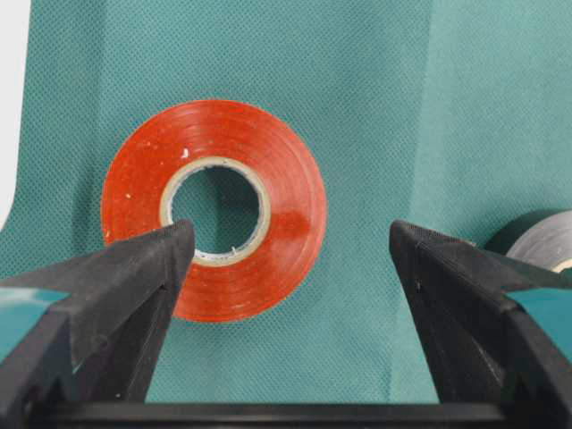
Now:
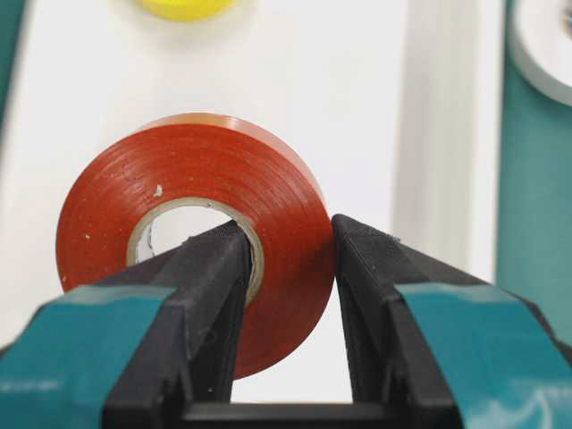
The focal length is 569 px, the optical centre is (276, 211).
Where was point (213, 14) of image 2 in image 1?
out of view
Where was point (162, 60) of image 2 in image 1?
out of view
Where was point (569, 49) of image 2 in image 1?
out of view
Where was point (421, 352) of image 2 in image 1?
on the gripper
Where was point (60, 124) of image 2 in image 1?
out of view
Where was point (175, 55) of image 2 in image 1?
out of view
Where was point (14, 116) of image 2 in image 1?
out of view
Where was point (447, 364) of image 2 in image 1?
on the gripper
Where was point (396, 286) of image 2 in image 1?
on the gripper
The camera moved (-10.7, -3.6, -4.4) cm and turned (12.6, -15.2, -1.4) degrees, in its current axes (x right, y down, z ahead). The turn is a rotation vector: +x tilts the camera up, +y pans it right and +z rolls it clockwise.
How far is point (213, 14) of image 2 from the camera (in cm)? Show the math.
Same point in image 1: out of view, so can't triangulate
Depth ≈ 29.8 cm
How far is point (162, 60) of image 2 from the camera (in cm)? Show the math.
Same point in image 1: out of view, so can't triangulate
Depth ≈ 30.2 cm
